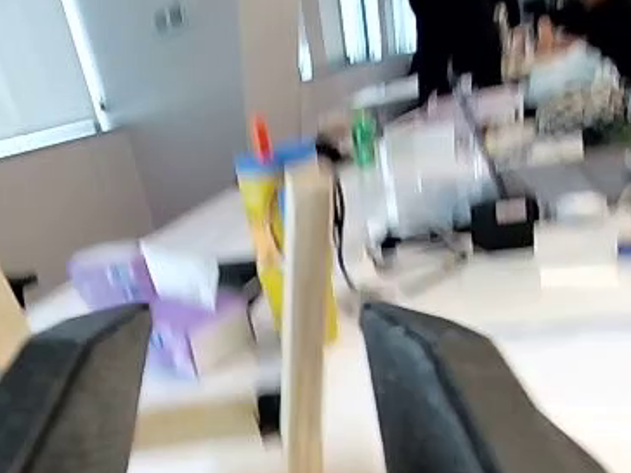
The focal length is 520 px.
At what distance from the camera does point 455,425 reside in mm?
61

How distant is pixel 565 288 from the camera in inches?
24.64

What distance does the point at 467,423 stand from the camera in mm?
60

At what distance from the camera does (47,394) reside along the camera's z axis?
58mm

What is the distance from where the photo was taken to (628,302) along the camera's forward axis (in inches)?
22.77

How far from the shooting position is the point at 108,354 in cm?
7.2

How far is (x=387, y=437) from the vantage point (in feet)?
0.26

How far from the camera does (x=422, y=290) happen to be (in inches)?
26.81

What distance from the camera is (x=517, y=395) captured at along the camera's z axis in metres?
0.07
